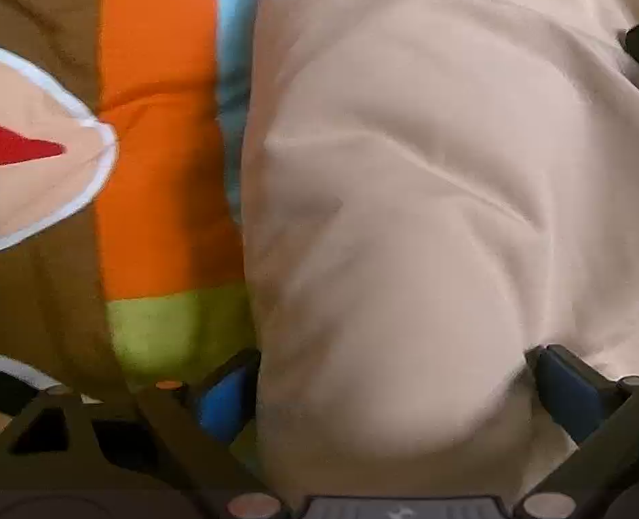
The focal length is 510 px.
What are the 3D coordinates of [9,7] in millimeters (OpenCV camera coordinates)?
(-152, -113, 186)

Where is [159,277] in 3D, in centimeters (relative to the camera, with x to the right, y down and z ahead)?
(-5.5, 0.6, 16.8)

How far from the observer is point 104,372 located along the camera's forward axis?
0.486ft

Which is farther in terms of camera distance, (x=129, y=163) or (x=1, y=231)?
(x=129, y=163)

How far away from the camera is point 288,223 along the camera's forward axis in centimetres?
14.9

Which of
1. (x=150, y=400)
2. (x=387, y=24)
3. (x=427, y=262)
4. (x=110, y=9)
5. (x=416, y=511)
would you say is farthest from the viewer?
(x=110, y=9)

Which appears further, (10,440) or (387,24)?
(387,24)

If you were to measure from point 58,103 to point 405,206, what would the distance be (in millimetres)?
140

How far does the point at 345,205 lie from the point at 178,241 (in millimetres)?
67

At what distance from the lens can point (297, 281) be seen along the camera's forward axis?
5.63 inches

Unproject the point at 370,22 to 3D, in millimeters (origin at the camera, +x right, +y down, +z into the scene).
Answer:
(15, -81, 161)

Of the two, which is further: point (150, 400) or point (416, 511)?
point (150, 400)

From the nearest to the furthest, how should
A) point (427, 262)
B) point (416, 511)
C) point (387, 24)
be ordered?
point (416, 511)
point (427, 262)
point (387, 24)

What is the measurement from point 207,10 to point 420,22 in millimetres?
113

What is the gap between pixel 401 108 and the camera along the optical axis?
15.2cm

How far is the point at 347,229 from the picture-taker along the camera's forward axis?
0.141 m

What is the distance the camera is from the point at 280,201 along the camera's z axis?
0.150 m

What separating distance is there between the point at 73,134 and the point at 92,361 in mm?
84

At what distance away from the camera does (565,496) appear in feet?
0.197

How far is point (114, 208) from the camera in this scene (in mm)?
170

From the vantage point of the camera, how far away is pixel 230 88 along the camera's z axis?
0.689ft

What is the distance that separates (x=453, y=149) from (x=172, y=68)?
12.7cm

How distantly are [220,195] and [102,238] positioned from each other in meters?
0.048
